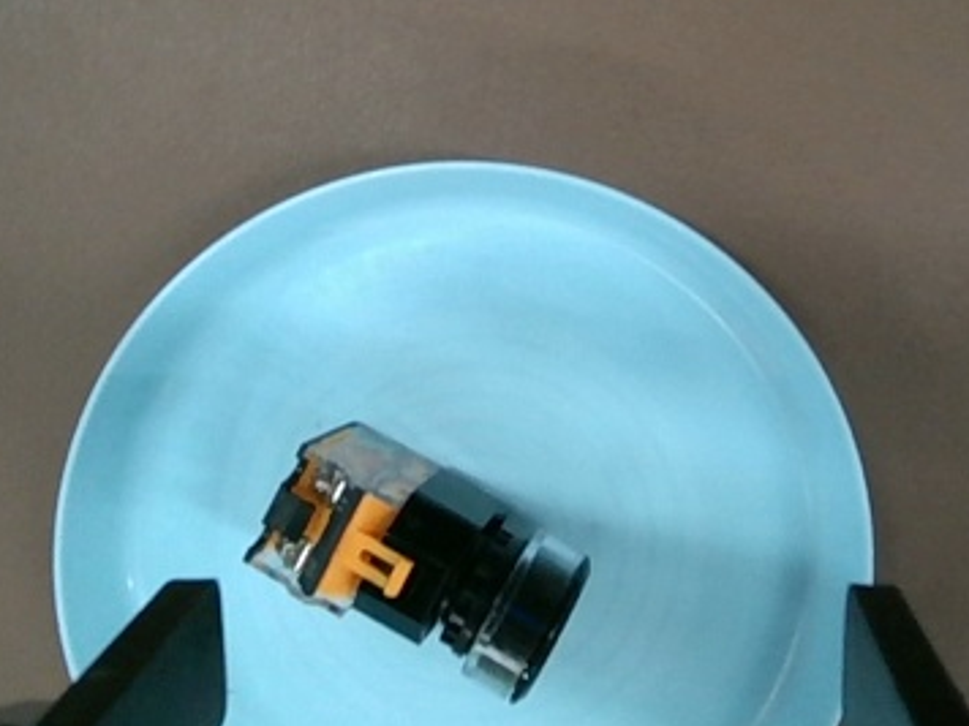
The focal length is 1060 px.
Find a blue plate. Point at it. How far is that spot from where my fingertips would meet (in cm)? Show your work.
Where the fingertips would meet: pixel (533, 641), depth ≈ 16.4 cm
Blue plate: pixel (515, 319), depth ≈ 24.9 cm
Forward = object depth − fingertip depth = 24.9 − 16.4 = 8.5 cm
Right of the fingertips ≈ -0.9 cm
Down from the fingertips ≈ -4.4 cm
Distance = √(forward² + right² + down²) = √(8.5² + (-0.9)² + (-4.4)²) = 9.6 cm
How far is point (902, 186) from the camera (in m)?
0.256
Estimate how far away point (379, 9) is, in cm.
25.1
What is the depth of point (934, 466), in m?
0.259
